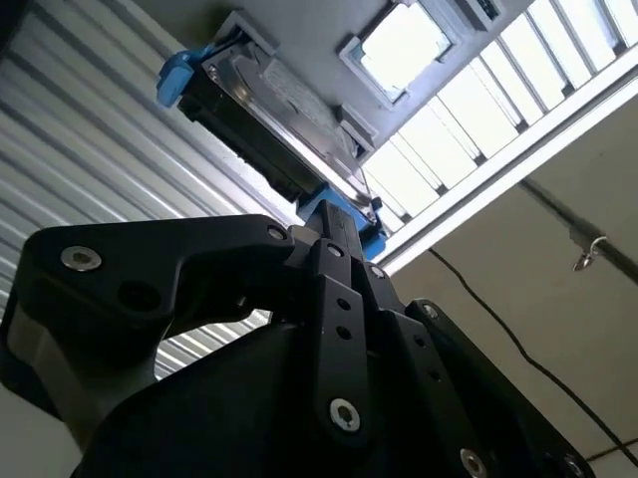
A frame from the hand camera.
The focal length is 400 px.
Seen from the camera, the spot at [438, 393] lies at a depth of 7.6 cm.
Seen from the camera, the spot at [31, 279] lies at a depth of 6.4 cm.
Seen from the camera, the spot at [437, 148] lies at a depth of 32.1 cm.
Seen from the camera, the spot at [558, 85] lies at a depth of 29.6 cm.
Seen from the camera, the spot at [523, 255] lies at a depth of 55.6 cm.
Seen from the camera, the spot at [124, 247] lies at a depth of 7.8 cm.
